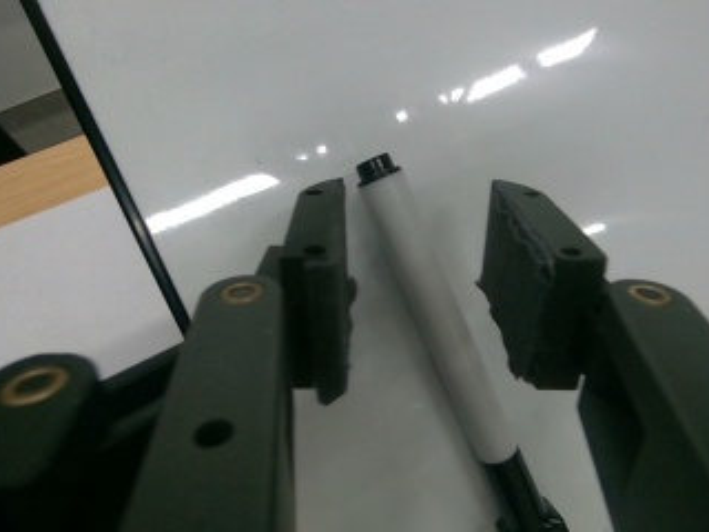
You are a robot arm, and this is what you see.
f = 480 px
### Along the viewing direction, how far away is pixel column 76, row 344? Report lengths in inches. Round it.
Maybe 10 in.

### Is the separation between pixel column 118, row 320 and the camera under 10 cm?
no

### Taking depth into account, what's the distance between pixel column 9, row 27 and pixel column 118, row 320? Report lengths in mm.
About 1252 mm.

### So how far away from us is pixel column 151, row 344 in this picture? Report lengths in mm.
Around 255 mm.

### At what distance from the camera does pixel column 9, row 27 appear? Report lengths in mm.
The camera is 1157 mm from pixel column 9, row 27.

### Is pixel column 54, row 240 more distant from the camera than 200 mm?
yes

